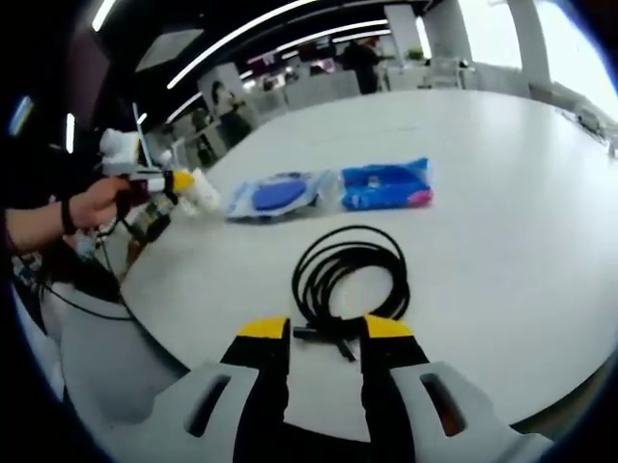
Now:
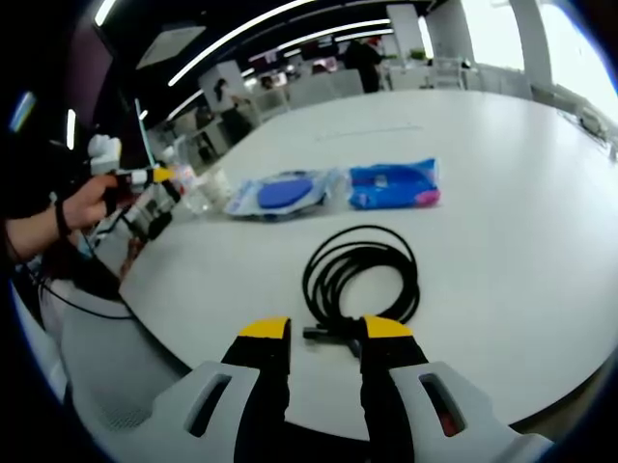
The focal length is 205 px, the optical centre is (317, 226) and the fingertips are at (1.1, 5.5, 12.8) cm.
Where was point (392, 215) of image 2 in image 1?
[384, 216]
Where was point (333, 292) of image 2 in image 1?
[323, 292]
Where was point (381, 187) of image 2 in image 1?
[374, 188]
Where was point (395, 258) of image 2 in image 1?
[385, 258]
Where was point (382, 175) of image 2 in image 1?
[375, 175]
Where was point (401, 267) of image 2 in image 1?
[391, 267]
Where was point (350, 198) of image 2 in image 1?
[342, 199]
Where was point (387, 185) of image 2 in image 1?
[380, 186]
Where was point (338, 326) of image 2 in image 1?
[327, 326]
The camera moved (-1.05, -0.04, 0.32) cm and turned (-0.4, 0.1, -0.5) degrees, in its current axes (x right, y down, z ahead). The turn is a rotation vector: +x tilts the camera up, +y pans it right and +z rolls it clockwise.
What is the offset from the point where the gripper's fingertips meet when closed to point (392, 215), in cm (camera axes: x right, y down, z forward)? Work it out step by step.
In image 1: (384, 216)
Lens distortion: small
Corrected for the turn = (384, 216) rotated by (0.4, -0.1, 0.5) degrees = (384, 215)
Disparity in x = 384 - 392 = -8 px, too small to triangulate
Depth by eye ~ 24.8 cm
Right of the camera ~ 9.5 cm
Down from the camera ~ -1.4 cm
Offset = (right, down, depth) - fingertips = (9.5, -1.4, 24.8) - (1.1, 5.5, 12.8) = (8.4, -6.9, 12.0) cm
Between the fingers? no
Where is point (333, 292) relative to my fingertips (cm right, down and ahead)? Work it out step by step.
In image 1: (323, 292)
Lens distortion: small
Corrected for the turn = (323, 292) rotated by (0.4, -0.1, 0.5) degrees = (322, 290)
Disparity in x = 322 - 333 = -11 px
Pixels from centre = 322 - 317 = 5 px
Depth = (focal length * move right - pixels from centre * move ahead) / disparity = (205 * (-1.05) - 5 * 0.32) / (-11) = (-215.25 - 1.6) / (-11) = -216.85 / (-11) = 19.7 cm
Right of the camera ~ 1.6 cm
Down from the camera ~ 6.5 cm
Offset = (right, down, depth) - fingertips = (1.6, 6.5, 19.7) - (1.1, 5.5, 12.8) = (0.5, 1.0, 6.9) cm
Between the fingers? no
